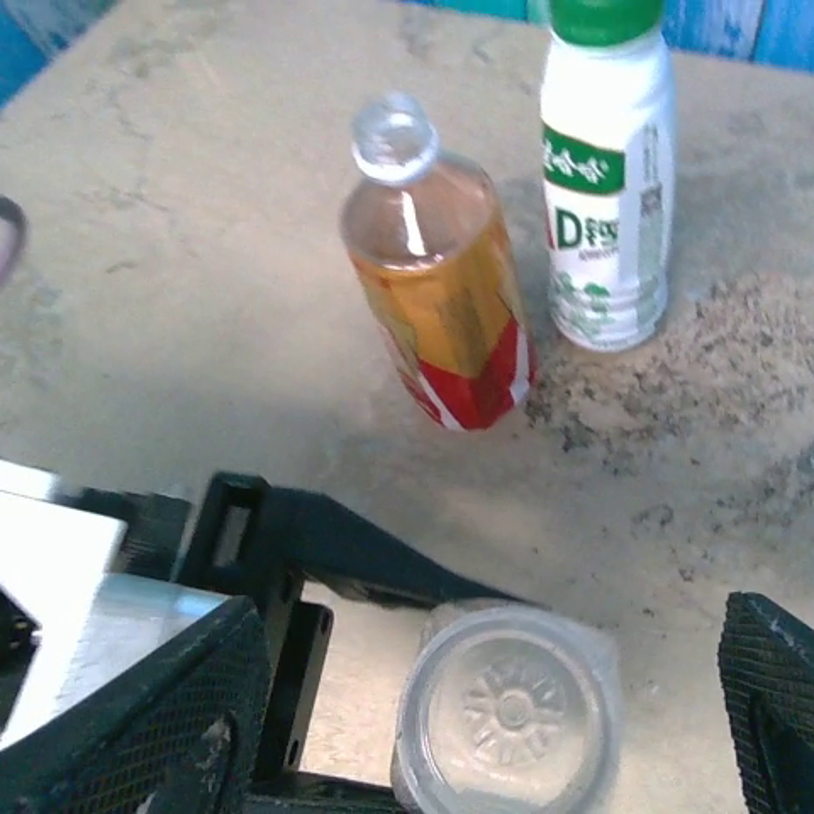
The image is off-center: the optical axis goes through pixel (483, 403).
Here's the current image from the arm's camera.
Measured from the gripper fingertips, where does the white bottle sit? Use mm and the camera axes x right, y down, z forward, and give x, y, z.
[44, -148, 145]

